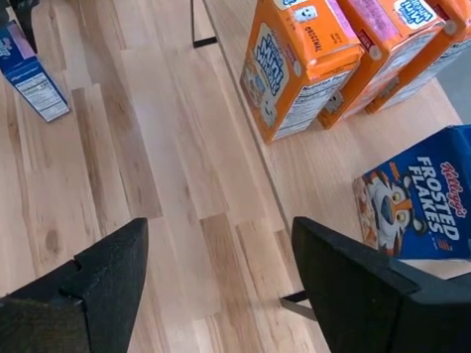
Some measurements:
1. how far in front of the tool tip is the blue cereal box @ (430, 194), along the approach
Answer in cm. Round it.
9 cm
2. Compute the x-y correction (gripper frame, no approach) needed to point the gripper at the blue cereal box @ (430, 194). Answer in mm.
137 mm to the right, then 26 mm down
